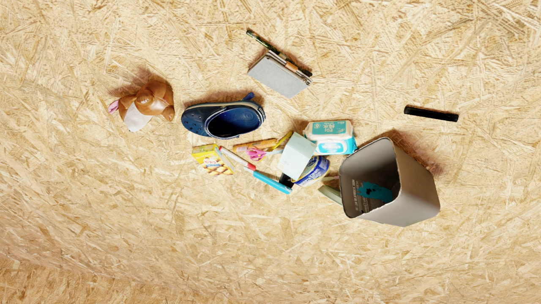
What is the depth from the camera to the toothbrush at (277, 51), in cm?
87.9
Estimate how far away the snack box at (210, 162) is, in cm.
127.6
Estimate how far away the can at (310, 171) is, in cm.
119.9
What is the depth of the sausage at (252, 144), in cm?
117.9
